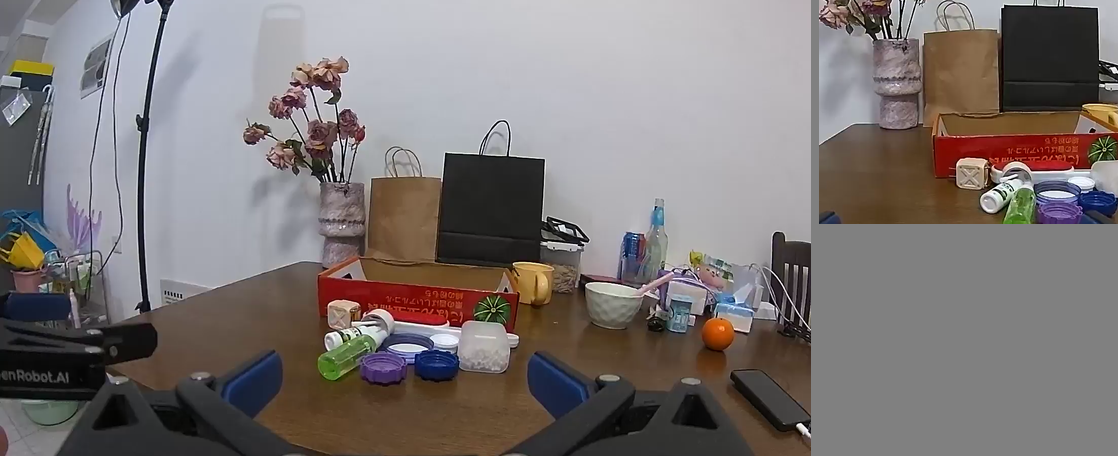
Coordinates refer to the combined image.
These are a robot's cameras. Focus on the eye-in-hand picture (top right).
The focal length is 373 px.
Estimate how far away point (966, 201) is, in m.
0.506
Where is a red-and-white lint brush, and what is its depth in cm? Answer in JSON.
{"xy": [1037, 170], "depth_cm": 55.0}
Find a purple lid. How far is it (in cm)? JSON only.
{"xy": [1058, 216], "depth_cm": 40.5}
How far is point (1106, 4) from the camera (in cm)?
98.0
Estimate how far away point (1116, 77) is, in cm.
92.3
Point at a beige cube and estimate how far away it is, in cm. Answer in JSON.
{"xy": [972, 173], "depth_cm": 54.1}
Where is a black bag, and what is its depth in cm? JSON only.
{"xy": [1050, 60], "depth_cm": 91.5}
